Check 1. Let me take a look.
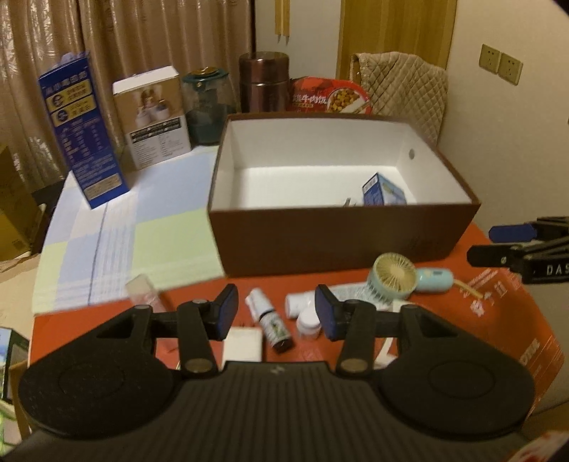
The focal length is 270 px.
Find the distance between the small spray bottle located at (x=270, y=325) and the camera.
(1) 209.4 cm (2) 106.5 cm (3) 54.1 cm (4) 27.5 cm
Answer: 4
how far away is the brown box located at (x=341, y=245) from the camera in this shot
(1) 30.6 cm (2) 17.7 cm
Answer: 1
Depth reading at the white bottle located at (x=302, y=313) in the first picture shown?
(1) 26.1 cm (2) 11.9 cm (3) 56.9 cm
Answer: 1
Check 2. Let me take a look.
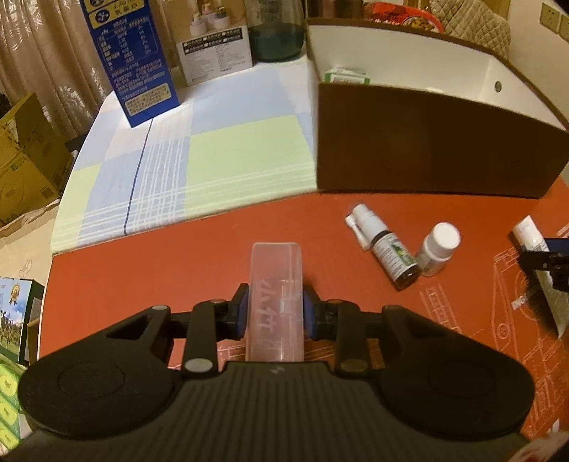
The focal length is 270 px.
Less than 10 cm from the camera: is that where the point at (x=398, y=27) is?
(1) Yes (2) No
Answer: 2
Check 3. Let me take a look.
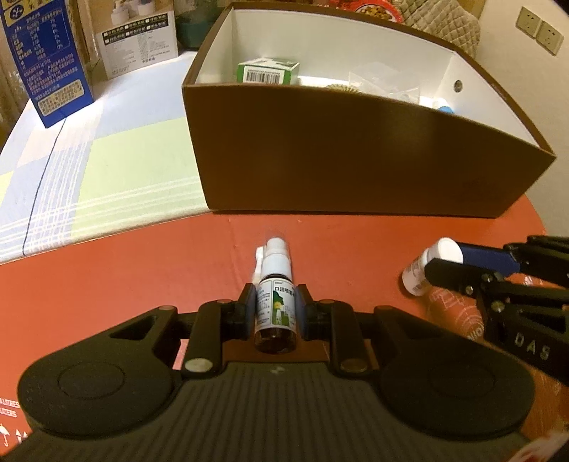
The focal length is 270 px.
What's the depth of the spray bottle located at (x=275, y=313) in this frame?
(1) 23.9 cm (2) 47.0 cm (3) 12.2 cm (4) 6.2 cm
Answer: 3
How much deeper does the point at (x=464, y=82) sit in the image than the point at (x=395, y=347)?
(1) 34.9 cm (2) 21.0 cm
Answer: 2
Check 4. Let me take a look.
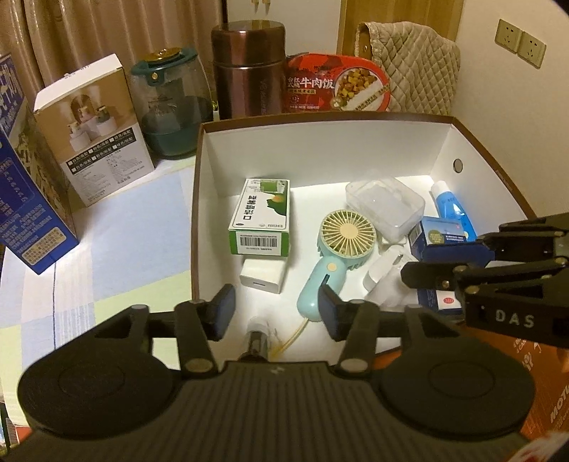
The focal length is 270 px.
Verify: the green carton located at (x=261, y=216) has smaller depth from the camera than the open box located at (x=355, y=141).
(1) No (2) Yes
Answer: 2
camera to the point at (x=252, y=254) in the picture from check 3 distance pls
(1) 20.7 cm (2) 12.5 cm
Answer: 1
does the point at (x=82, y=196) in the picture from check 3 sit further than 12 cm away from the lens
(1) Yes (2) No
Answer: 1
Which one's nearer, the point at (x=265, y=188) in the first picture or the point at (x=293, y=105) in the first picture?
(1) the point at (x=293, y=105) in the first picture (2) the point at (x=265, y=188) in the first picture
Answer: 2
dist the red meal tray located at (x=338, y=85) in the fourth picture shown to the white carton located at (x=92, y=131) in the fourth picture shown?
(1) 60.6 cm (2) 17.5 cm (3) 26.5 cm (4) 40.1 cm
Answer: 4
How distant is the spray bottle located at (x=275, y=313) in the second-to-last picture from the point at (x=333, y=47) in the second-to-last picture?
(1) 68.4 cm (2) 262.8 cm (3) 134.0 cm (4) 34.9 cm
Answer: 4
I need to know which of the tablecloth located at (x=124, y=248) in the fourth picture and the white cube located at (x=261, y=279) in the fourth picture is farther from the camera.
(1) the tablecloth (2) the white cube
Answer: 1
